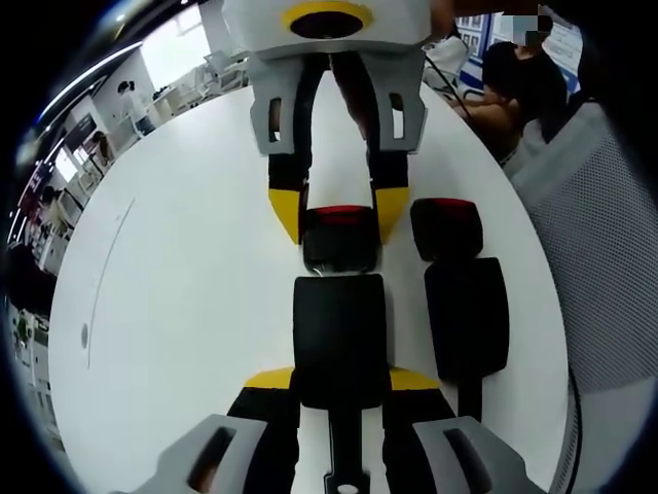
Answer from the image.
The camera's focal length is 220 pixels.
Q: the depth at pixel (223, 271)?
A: Looks like 16.6 centimeters.
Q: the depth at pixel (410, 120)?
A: Looks like 10.3 centimeters.
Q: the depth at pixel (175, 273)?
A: Looks like 16.8 centimeters.
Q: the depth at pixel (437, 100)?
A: Looks like 29.8 centimeters.
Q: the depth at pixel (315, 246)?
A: Looks like 15.0 centimeters.
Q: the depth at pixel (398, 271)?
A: Looks like 15.6 centimeters.
